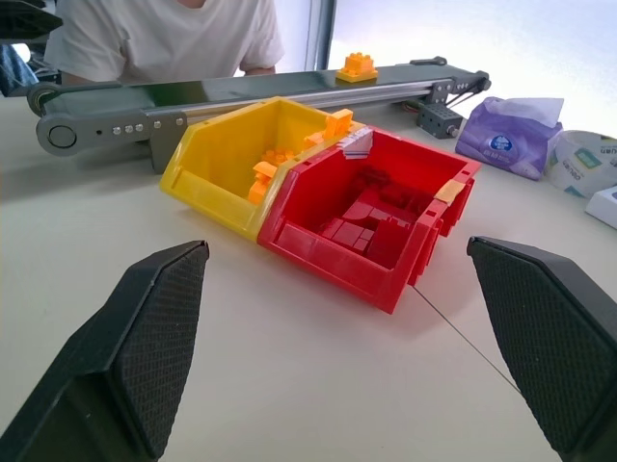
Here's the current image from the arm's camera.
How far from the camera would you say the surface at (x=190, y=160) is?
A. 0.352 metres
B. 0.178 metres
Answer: A.
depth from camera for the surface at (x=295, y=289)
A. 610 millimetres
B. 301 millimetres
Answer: B.
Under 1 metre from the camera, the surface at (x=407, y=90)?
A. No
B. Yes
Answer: B.
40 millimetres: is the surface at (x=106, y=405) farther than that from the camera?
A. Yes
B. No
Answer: A.
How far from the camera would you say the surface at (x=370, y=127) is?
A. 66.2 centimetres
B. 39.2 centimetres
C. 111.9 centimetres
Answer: B.
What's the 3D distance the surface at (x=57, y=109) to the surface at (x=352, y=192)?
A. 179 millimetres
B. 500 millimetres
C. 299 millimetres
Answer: C.
